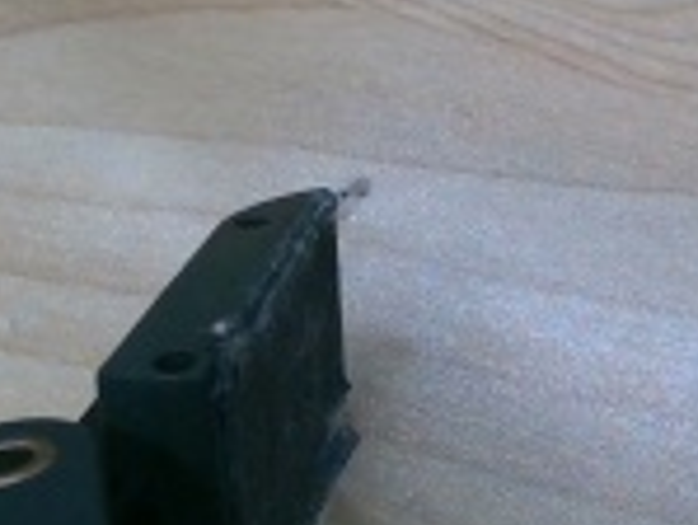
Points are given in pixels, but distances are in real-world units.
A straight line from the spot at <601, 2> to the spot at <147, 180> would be 2.4 in long.
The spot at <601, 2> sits 5.1 in from the camera.
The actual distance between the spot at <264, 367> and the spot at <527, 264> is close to 1.8 in.
